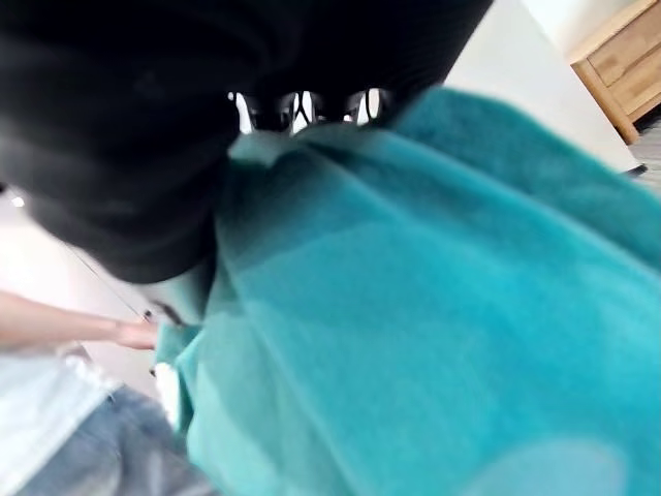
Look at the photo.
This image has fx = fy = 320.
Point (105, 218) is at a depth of 3 inches.
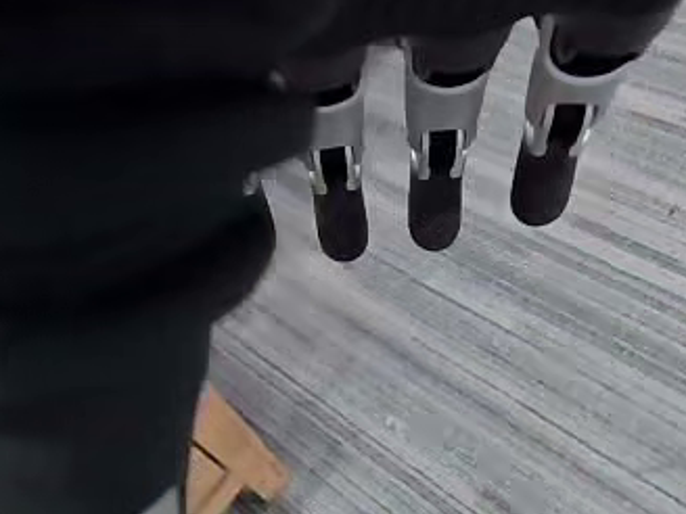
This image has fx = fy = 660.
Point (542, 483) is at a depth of 24 inches.
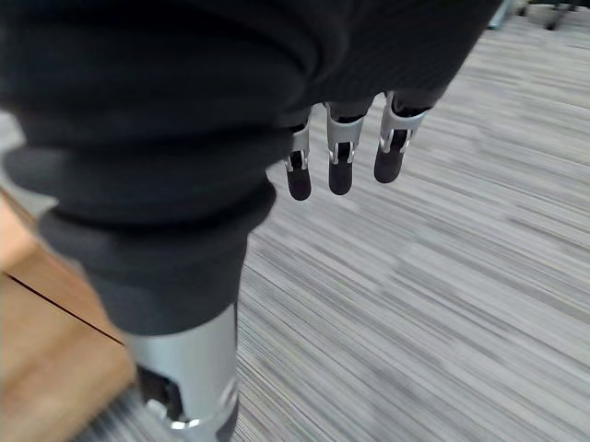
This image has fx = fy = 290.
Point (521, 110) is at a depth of 43 inches.
